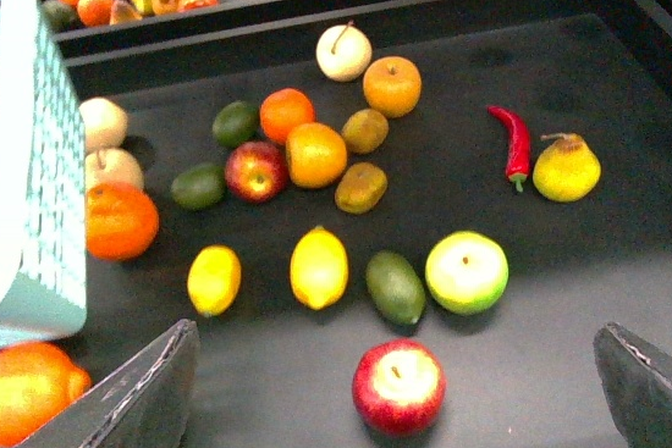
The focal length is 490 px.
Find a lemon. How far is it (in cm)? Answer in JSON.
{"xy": [318, 267], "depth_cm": 52.3}
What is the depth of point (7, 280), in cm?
22.7
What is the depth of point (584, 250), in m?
0.56
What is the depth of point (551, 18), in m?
0.90
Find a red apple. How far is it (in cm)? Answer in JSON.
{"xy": [400, 386], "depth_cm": 41.6}
